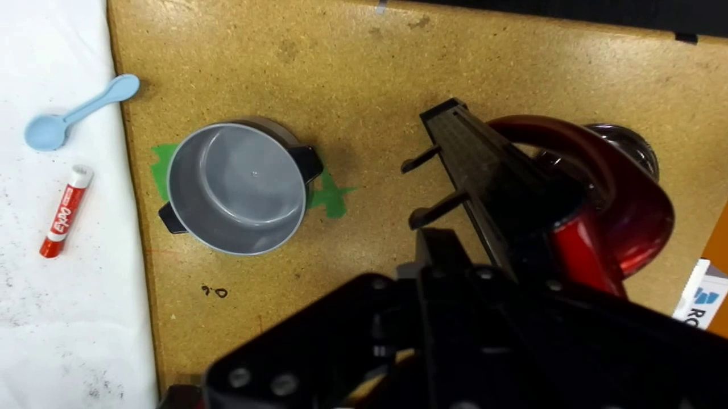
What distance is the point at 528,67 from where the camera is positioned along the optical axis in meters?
0.370

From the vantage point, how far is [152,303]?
1.613ft

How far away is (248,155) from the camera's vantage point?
413 mm

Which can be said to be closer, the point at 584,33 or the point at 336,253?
the point at 584,33

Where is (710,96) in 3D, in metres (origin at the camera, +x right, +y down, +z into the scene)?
(0.307, -0.098, 0.369)

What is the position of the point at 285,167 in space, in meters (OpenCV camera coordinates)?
(-0.078, -0.039, 0.416)

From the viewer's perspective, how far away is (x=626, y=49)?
0.359 meters

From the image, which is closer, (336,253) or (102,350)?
(336,253)

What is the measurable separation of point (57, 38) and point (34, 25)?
0.022m

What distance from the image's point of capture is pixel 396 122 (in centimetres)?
39.5

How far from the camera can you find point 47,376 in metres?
0.532

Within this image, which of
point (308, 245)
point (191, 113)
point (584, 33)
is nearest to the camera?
point (584, 33)

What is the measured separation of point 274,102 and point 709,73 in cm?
38.6

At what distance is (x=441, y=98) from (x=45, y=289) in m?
0.495

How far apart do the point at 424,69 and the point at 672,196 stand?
27.2 cm

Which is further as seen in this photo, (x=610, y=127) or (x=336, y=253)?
(x=336, y=253)

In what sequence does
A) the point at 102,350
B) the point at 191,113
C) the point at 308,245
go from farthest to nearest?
the point at 102,350, the point at 308,245, the point at 191,113

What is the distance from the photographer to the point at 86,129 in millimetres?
412

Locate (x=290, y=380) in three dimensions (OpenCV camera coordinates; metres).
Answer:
(-0.015, 0.036, 0.087)

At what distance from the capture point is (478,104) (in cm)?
38.4

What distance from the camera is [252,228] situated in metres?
0.431

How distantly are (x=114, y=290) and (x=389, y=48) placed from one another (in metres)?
0.405

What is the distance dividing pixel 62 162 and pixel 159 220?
110 millimetres
